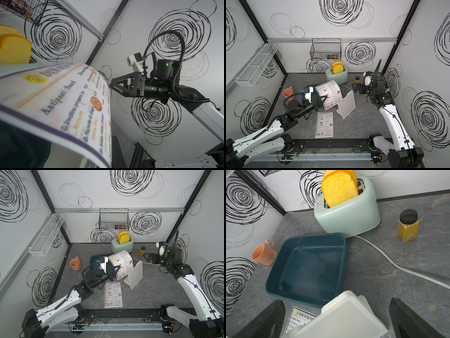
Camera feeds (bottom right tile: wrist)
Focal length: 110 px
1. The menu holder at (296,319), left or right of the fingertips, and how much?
Left 15.2 centimetres
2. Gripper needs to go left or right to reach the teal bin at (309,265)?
Left
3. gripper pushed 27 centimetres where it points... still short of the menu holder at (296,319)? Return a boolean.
False
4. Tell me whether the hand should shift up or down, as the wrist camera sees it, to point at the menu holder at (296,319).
Down
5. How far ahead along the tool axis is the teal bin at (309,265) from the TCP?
34.9 centimetres
